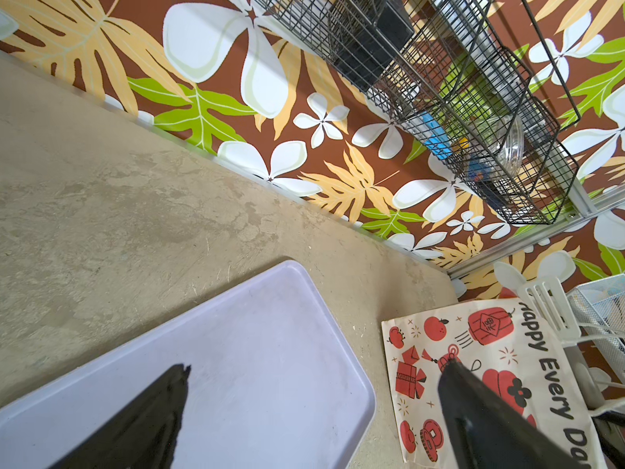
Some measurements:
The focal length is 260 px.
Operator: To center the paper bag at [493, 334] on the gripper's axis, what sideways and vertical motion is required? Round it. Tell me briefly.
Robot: The gripper should go 24 cm right and 20 cm down.
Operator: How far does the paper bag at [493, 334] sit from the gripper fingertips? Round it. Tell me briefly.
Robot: Close to 38 cm.
